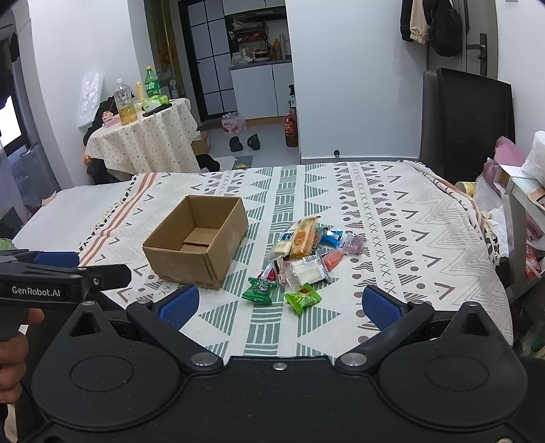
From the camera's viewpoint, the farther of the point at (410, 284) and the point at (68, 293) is the point at (410, 284).
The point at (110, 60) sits 1.365 metres from the camera.
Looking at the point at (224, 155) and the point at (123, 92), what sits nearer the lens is the point at (123, 92).
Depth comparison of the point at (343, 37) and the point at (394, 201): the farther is the point at (343, 37).
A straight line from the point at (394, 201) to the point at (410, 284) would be 0.286 metres long.
